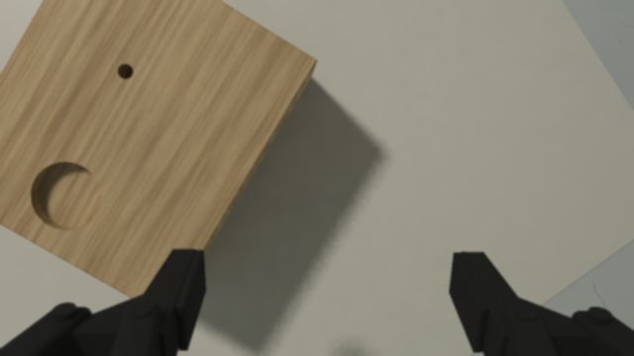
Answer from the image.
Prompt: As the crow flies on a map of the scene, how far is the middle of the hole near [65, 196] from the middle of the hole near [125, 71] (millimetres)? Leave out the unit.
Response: 42

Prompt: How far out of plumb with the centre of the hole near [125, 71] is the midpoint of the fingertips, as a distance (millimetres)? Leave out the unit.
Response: 80

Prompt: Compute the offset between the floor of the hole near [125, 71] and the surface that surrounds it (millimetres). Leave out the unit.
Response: 9

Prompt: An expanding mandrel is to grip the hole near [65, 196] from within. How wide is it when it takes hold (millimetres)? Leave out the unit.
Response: 21

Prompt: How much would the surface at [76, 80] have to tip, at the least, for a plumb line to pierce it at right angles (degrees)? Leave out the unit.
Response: 0

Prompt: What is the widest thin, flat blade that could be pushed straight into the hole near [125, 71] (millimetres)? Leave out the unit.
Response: 5

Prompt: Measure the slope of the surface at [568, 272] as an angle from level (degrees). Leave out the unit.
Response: 0

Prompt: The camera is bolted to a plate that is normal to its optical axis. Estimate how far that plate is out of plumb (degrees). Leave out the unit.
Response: 85

